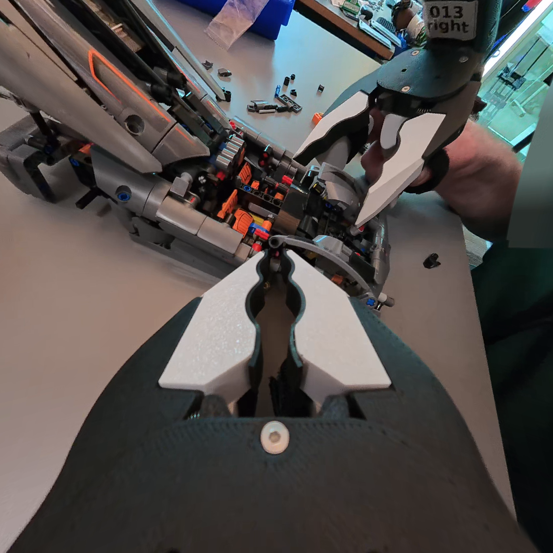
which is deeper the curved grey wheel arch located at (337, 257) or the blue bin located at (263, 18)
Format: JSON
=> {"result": "blue bin"}
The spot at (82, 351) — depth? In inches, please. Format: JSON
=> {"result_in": 5.0}
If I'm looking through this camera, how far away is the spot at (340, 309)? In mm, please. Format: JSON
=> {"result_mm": 88}
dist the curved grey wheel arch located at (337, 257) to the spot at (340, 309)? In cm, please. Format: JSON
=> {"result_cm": 6.6}
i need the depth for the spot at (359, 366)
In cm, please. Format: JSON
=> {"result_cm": 6.8}
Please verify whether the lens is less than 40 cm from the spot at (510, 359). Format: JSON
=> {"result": true}
